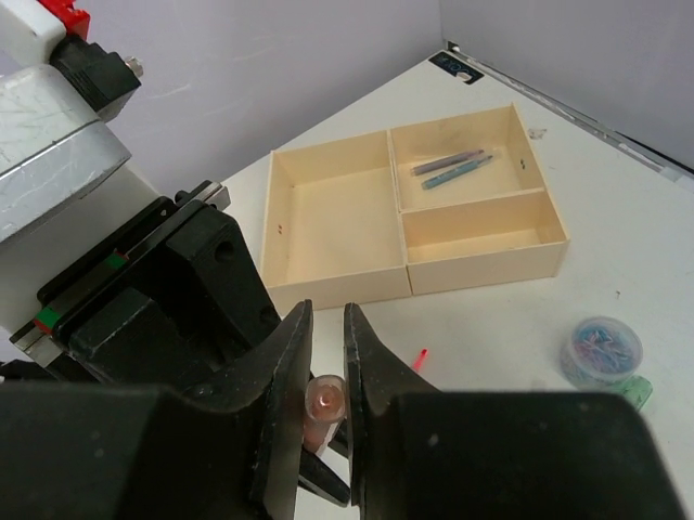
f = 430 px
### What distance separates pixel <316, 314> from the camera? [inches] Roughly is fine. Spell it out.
twenty inches

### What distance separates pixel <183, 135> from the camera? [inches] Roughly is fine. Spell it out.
twenty-six inches

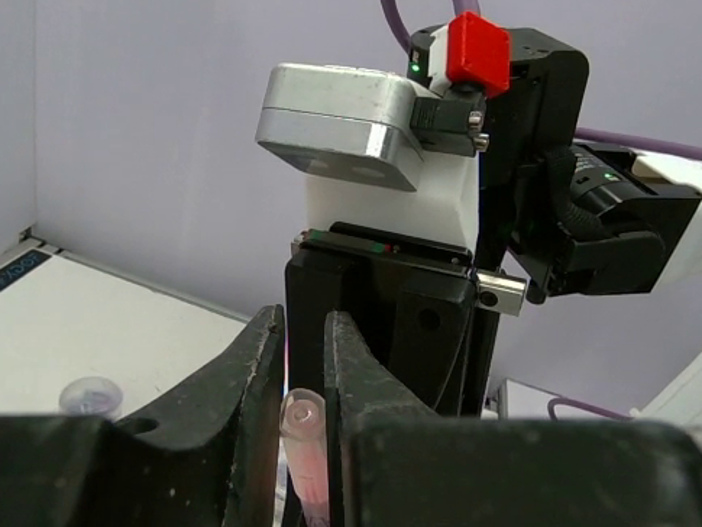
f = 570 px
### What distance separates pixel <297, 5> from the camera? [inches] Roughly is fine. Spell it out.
twenty-five inches

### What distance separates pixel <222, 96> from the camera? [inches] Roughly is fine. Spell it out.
twenty-eight inches

